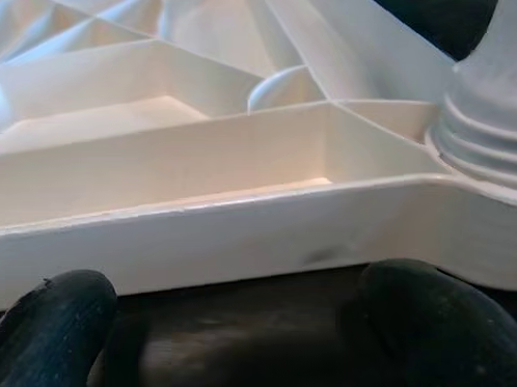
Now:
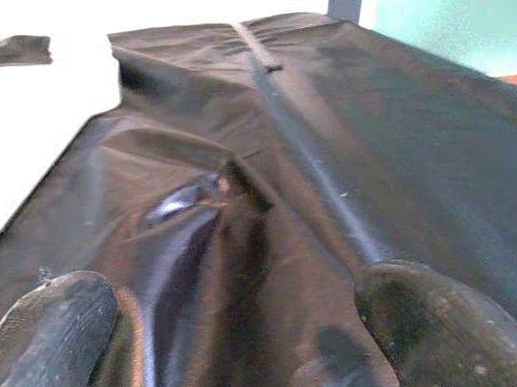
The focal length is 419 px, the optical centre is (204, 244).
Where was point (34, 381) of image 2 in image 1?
on the gripper
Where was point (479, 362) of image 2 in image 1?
on the gripper
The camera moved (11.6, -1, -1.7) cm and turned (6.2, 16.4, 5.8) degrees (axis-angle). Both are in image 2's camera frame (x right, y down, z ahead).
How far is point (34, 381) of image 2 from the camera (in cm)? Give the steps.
Same point in image 1: it moves with the camera, so can't triangulate
Depth by eye ≈ 6.3 cm
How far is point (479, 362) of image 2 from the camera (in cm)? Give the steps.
Same point in image 1: it moves with the camera, so can't triangulate
Depth by eye ≈ 6.3 cm
